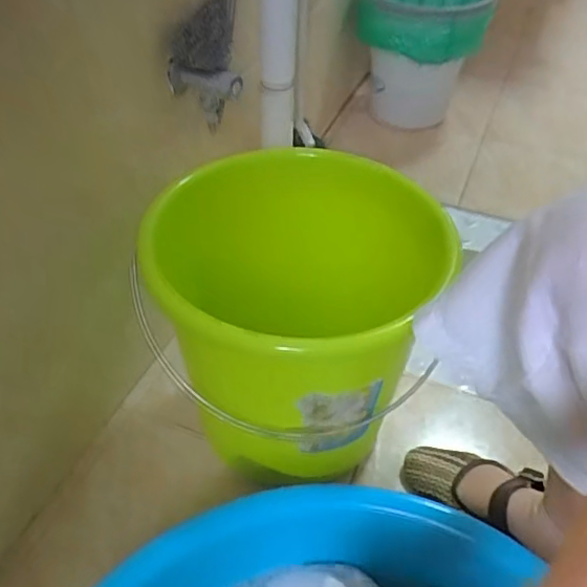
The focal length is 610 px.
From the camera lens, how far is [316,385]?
557 millimetres

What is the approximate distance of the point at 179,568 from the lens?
1.719ft

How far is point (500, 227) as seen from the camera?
113.6cm

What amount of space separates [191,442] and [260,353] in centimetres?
31.3

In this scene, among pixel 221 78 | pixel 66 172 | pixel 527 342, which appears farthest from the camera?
pixel 221 78

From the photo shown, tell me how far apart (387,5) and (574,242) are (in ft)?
2.848

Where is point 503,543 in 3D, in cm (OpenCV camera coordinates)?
(17.9, 21.3, 51.9)

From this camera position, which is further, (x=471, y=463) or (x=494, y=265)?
(x=471, y=463)

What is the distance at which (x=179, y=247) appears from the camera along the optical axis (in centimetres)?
68.6

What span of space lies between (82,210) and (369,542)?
17.40 inches

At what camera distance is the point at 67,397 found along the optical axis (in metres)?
0.691

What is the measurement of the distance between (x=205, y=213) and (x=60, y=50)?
217 millimetres

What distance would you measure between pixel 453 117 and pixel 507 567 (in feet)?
3.394

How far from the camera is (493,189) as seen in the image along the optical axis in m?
1.270

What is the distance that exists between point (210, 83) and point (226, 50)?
0.138 feet

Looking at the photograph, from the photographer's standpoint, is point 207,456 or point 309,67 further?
point 309,67

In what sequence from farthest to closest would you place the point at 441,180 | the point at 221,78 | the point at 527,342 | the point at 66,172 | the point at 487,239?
the point at 441,180
the point at 487,239
the point at 221,78
the point at 66,172
the point at 527,342

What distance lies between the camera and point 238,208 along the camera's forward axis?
70.2cm

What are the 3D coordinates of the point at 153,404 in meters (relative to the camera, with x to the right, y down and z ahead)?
(-0.188, 0.148, 0.816)

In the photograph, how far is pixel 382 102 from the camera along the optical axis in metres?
1.320

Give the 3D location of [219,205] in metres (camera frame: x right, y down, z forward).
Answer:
(-0.083, -0.098, 0.683)

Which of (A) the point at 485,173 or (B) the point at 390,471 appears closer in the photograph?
(B) the point at 390,471

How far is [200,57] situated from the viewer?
0.687 metres
